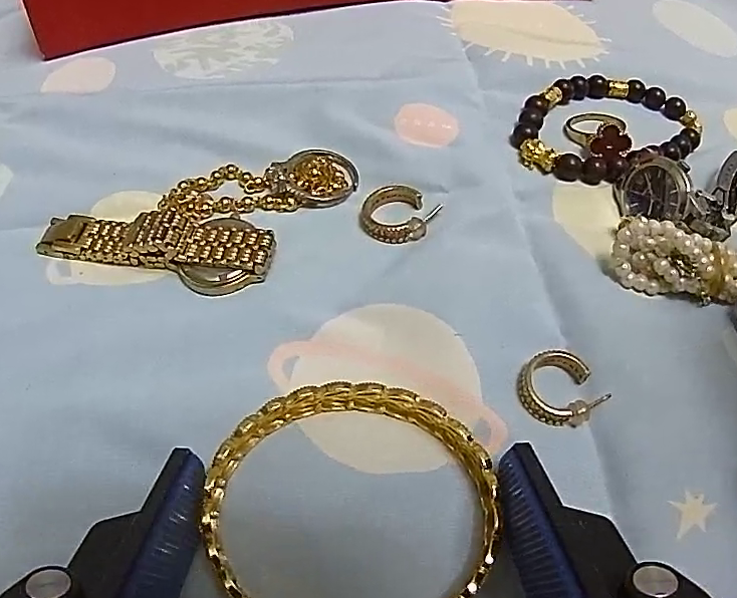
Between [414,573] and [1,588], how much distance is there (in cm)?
8.6

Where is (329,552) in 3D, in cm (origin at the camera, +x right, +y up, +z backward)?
(-0.7, -4.9, -11.3)

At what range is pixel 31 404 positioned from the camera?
12.7 cm

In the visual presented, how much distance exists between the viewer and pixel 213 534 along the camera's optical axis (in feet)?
0.371

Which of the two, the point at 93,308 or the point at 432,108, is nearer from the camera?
the point at 93,308

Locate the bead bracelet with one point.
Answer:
(607, 126)

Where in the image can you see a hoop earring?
(553, 401)

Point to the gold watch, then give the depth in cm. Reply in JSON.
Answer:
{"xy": [162, 241], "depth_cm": 15.4}

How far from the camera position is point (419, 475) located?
12.3cm

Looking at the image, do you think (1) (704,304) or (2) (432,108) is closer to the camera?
(1) (704,304)

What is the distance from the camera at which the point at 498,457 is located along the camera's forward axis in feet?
0.412

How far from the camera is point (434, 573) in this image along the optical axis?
0.112 metres

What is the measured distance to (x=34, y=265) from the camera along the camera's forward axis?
150 mm

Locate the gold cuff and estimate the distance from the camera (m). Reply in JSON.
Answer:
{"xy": [346, 518], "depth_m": 0.117}

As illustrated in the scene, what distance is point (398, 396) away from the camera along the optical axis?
0.433 ft

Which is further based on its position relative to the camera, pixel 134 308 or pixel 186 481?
pixel 134 308

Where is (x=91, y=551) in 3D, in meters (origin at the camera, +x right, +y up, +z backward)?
(-0.042, -0.038, -0.082)

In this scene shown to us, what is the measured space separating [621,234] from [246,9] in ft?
0.518

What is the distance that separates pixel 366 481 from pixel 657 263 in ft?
0.312

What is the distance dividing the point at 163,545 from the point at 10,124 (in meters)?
0.164

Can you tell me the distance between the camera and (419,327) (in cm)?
14.3
